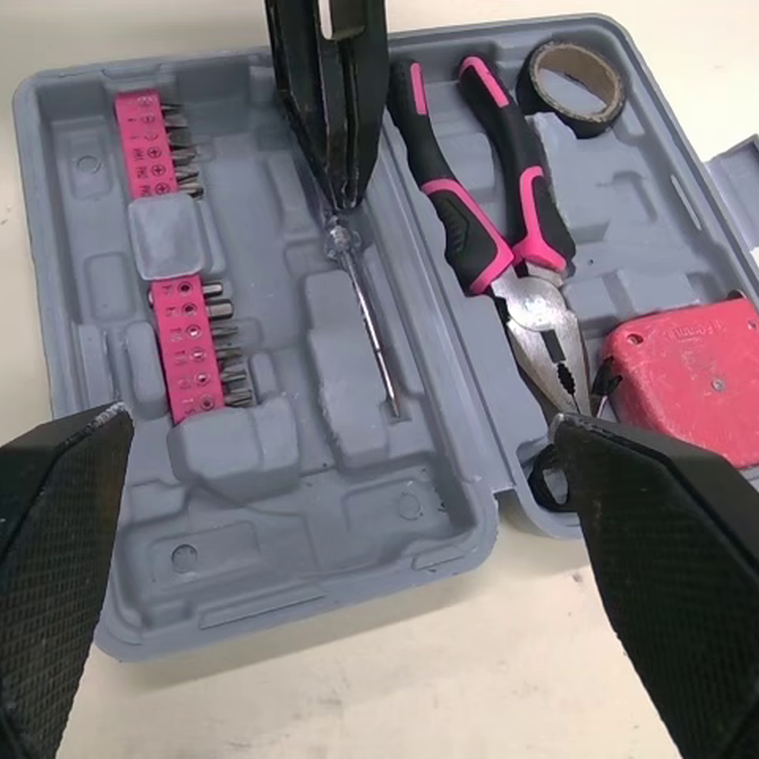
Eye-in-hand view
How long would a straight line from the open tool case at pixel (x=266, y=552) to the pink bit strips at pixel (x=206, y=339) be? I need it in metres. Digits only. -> 0.067
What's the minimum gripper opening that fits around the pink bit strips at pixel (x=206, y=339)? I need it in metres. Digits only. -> 0.016
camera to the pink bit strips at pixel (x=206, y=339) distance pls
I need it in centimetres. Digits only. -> 19.3
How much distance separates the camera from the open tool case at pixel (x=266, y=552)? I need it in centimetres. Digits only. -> 17.8
